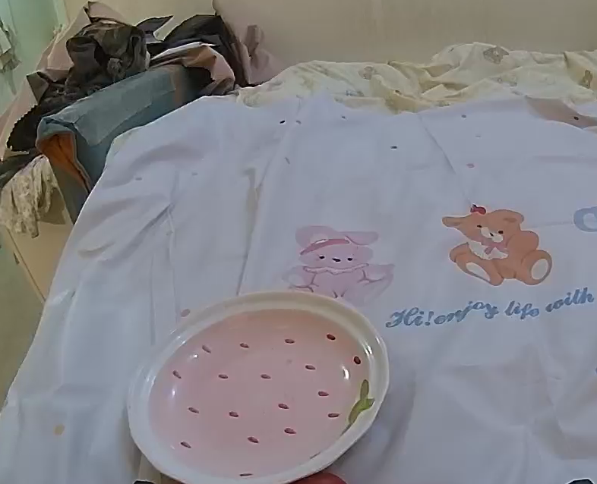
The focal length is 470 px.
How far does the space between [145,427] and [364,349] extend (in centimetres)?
17.5

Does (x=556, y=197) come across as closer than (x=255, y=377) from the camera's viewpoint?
No

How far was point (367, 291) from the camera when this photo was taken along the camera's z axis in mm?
426

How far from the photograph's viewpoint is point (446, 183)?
0.581 m

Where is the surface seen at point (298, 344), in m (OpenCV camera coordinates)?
(0.000, 0.085, 0.388)

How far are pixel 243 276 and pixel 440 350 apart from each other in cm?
22.0

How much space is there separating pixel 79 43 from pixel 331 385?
92.5cm

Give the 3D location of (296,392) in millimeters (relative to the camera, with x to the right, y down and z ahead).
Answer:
(-3, 114, 343)

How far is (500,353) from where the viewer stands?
322 mm

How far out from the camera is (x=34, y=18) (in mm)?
2810

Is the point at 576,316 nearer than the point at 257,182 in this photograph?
Yes

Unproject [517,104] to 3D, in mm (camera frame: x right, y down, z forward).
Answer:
(419, -297, 842)

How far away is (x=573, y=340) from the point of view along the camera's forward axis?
31.8 cm

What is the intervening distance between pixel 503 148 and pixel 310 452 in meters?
0.561

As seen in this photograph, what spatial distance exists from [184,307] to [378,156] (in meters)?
0.381

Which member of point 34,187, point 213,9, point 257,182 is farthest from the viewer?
point 213,9

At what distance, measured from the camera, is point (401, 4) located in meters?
1.560

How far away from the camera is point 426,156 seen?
666 mm

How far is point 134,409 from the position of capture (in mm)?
319

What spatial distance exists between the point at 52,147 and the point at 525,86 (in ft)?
3.253

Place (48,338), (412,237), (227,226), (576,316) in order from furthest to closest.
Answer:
(227,226) → (412,237) → (48,338) → (576,316)

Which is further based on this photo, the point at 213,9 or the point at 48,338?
the point at 213,9

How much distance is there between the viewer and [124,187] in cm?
64.4
